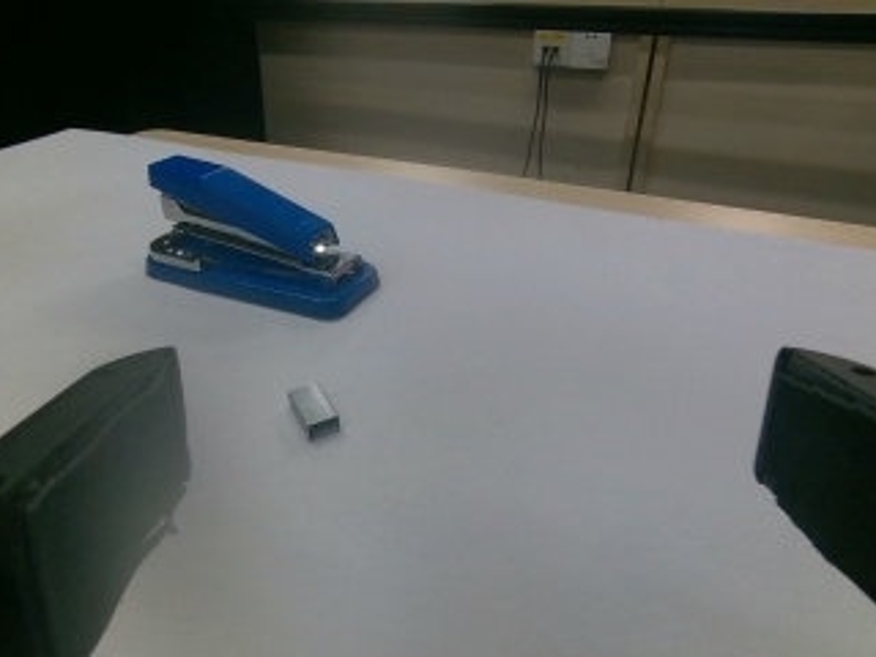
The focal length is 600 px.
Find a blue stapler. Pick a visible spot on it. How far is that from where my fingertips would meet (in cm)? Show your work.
Where the fingertips would meet: pixel (462, 362), depth: about 11.2 cm
Blue stapler: pixel (247, 250), depth: about 31.6 cm
Ahead = object depth - fingertip depth = 31.6 - 11.2 = 20.4 cm
Right of the fingertips: about -9.8 cm
Down from the fingertips: about -4.7 cm
Total distance = sqrt(ahead^2 + right^2 + down^2) = sqrt(20.4^2 + (-9.8)^2 + (-4.7)^2) = 23.1 cm
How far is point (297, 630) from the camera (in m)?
0.162
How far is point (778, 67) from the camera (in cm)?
122.8
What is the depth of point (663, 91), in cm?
133.6
